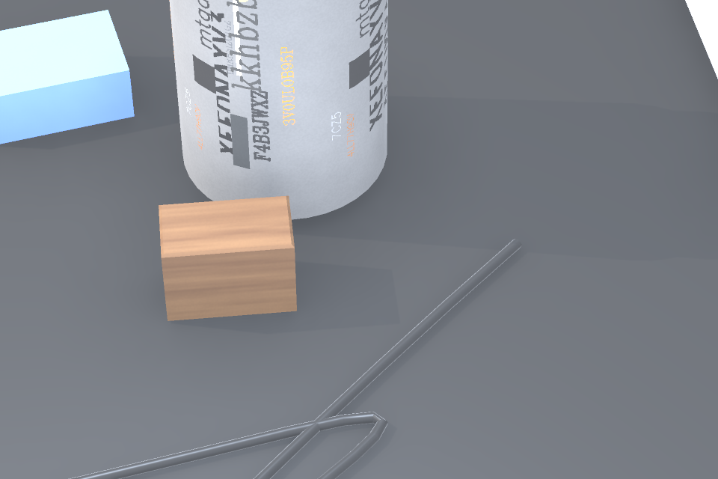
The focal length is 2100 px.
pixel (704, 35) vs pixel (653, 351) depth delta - 10.2 cm
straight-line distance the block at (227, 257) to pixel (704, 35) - 21.5 cm
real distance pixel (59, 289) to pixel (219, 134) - 7.2 cm
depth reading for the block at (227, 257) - 65.2 cm
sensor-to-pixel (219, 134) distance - 67.4 cm
